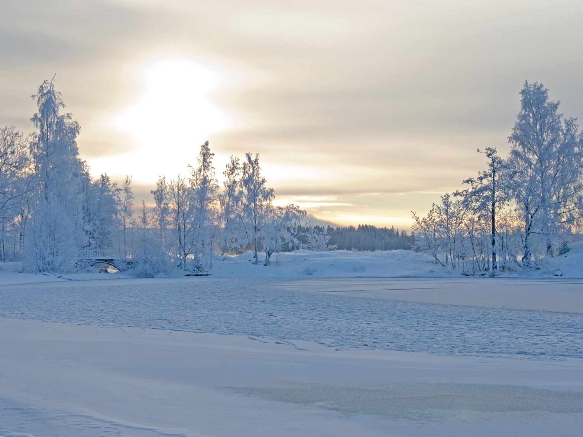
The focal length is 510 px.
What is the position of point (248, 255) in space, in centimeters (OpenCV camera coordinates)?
(-386, 339, 4587)

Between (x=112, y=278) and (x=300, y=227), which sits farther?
(x=300, y=227)

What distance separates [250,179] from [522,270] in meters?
22.6

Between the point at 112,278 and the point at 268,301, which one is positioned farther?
the point at 112,278

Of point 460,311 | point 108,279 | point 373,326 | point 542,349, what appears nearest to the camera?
point 542,349

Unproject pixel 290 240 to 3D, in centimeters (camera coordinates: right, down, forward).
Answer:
(-14, 194, 4556)

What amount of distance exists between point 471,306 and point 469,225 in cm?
2575

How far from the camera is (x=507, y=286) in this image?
80.1 feet

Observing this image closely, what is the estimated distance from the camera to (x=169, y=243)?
40.7 m

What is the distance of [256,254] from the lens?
44.0 m

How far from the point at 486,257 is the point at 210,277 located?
20.6 meters

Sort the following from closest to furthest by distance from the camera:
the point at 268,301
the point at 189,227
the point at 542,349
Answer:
the point at 542,349 → the point at 268,301 → the point at 189,227

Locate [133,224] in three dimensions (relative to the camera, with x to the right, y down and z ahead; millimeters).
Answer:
(-14094, 502, 45337)

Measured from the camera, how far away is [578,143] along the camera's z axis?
115 ft

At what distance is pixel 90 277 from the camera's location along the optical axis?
113 feet

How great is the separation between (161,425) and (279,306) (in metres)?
11.2

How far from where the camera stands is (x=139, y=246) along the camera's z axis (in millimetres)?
40869

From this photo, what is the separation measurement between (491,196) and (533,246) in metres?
4.44

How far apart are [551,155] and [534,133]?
192 centimetres

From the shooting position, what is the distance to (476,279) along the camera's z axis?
1227 inches

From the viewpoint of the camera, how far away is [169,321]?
11.8 metres

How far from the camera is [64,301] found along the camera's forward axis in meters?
17.0

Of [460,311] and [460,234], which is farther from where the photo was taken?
[460,234]
